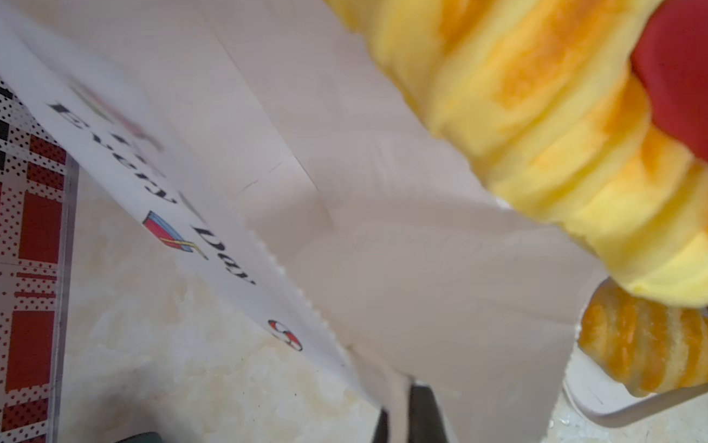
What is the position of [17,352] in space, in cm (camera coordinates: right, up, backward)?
(-31.5, -11.5, -40.5)

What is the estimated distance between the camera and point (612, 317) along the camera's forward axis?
26.2 centimetres

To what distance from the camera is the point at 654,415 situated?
0.901 feet

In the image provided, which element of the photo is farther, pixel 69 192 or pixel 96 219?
pixel 69 192

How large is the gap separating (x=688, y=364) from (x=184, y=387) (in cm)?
41.0

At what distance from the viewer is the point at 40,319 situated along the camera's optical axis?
43.0 cm

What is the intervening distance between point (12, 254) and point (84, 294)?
0.292 feet

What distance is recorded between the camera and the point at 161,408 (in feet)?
1.169

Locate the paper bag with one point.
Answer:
[286, 115]

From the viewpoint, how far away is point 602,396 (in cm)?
28.5

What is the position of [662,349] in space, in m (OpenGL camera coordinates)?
(0.225, -0.088, -0.241)

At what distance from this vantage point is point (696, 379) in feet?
0.805

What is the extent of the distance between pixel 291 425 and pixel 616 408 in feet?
0.893

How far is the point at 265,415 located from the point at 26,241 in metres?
0.307

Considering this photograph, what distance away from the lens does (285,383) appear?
0.339 m

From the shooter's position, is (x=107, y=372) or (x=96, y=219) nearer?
(x=107, y=372)

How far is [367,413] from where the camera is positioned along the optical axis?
12.61 inches

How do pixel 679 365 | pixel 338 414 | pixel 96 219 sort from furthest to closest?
pixel 96 219, pixel 338 414, pixel 679 365
